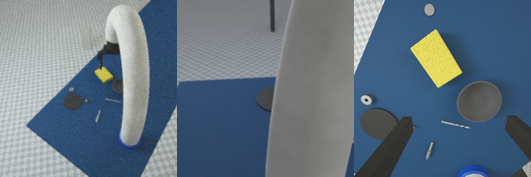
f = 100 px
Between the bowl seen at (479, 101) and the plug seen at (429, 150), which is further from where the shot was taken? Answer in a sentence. Of the pair the plug seen at (429, 150) and the bowl seen at (479, 101), the one farther out is the plug.
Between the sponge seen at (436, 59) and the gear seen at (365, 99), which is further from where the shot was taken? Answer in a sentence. Of the pair the gear seen at (365, 99) and the sponge seen at (436, 59), the one farther out is the gear.
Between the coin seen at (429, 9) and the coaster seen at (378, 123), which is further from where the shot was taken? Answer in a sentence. Of the pair the coaster seen at (378, 123) and the coin seen at (429, 9), the one farther out is the coaster.
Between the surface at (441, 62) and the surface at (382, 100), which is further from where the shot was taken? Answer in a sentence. Of the pair the surface at (382, 100) and the surface at (441, 62), the one farther out is the surface at (382, 100).
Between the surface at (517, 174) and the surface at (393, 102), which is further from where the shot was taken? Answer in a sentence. Of the pair the surface at (393, 102) and the surface at (517, 174), the one farther out is the surface at (517, 174).
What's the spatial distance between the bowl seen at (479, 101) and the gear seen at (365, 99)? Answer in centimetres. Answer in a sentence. A string stretched from the bowl seen at (479, 101) to the gear seen at (365, 99) would measure 26.7 centimetres.
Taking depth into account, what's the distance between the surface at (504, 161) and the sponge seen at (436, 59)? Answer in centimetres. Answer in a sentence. The actual distance between the surface at (504, 161) and the sponge seen at (436, 59) is close to 34.9 centimetres.
